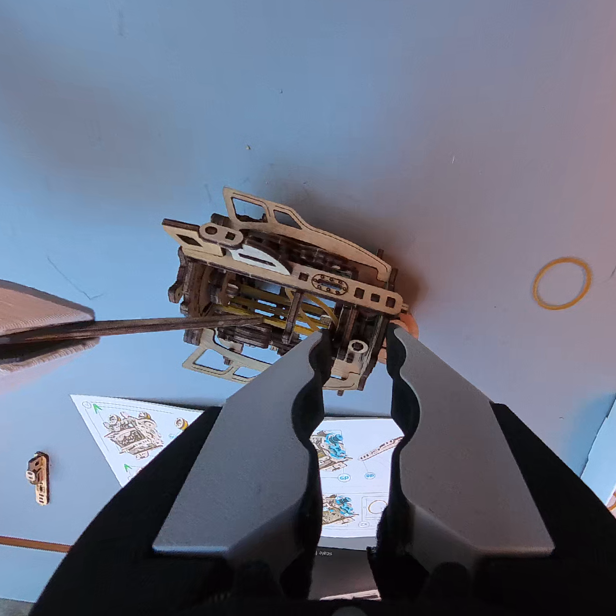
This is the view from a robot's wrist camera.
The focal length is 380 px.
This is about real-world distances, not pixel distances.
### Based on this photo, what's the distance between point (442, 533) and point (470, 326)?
7 inches.

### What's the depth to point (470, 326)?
8 inches.

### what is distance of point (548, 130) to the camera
6 inches.

